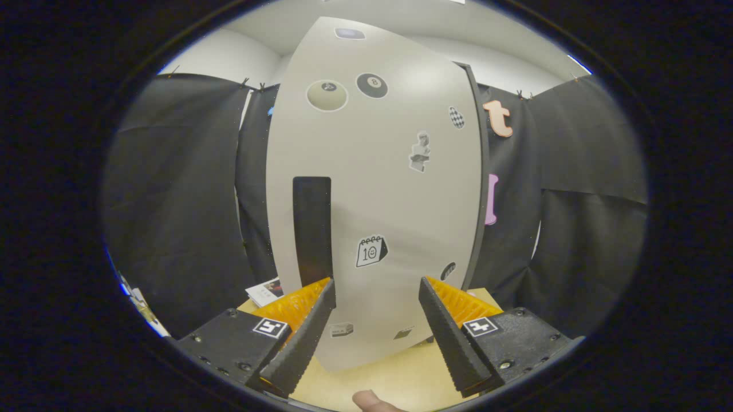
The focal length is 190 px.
Input: Need the farther of the spot at pixel (460, 339) and the spot at pixel (510, 149) from the camera.
Output: the spot at pixel (510, 149)
Input: Compute the depth of the spot at pixel (496, 231) in camera coordinates.
Output: 0.867 metres
Input: Could you check if the spot at pixel (239, 133) is closer to the camera than 2 metres? True or false?
Output: true
Input: From the camera, how far is the spot at pixel (515, 265)?
Output: 0.877 metres
Input: Estimate the distance that separates the spot at pixel (460, 339) and the spot at pixel (496, 231).
Output: 1.032 metres
Input: What's the distance from my viewpoint to the spot at pixel (521, 218)?
Output: 0.823 metres
